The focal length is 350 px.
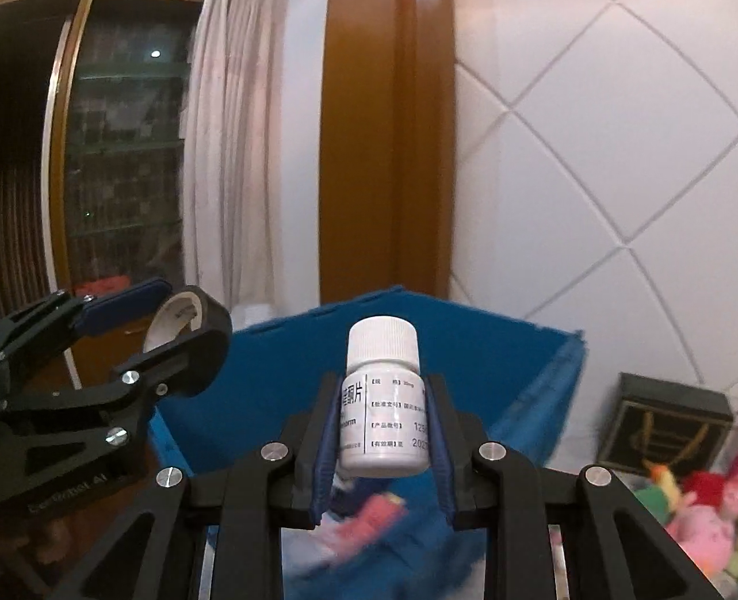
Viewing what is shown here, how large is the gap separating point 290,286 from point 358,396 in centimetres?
154.0

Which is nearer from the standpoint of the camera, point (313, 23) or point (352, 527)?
point (352, 527)

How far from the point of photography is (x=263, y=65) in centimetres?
131.7

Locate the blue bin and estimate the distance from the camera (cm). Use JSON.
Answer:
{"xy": [506, 352], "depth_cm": 61.6}

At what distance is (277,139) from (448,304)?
122.3cm

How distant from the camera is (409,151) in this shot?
82.2 cm

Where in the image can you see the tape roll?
(178,324)

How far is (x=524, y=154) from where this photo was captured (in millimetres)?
733

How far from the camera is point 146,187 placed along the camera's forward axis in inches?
53.63

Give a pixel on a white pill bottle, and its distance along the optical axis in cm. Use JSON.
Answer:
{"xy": [382, 404], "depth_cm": 10.2}

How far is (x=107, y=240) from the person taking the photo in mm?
1280

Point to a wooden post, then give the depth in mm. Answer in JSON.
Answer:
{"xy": [385, 99], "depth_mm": 804}

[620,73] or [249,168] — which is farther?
[249,168]

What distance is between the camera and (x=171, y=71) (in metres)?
1.227

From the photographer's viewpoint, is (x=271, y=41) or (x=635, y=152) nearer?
(x=635, y=152)

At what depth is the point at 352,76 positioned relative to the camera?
2.819 feet

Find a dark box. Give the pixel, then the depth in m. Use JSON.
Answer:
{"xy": [667, 433], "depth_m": 0.461}

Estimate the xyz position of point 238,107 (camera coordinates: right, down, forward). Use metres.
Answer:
(-0.558, -0.800, 1.261)

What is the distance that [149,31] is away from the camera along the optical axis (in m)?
1.068

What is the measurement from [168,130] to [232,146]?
0.423 meters

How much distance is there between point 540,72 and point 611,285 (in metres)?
0.528

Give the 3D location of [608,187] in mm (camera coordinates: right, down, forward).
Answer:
(515, -242, 610)
